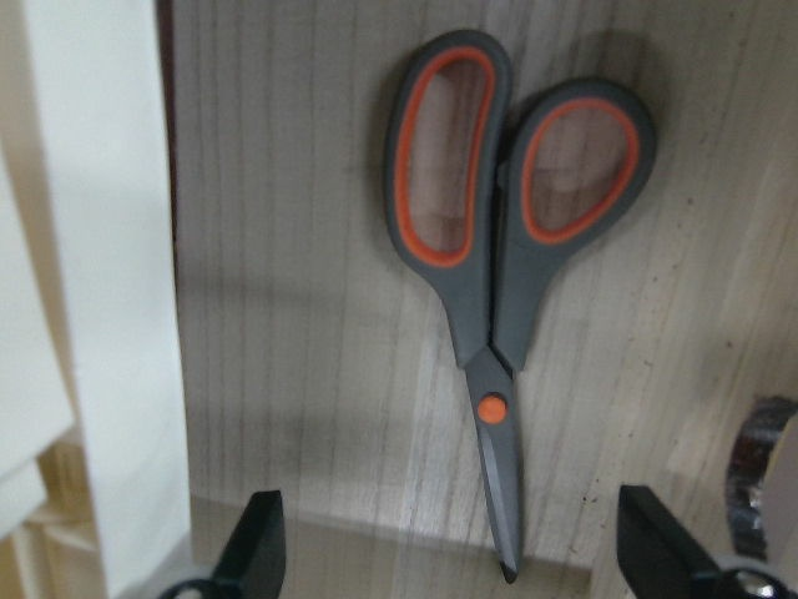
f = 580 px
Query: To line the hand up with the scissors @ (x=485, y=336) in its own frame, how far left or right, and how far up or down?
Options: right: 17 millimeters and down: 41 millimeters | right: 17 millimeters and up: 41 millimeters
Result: right: 17 millimeters and up: 41 millimeters
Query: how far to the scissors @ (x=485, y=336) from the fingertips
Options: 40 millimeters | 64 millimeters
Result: 64 millimeters
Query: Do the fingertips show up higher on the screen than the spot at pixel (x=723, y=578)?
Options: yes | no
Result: yes
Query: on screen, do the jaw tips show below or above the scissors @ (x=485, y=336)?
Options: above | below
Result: below
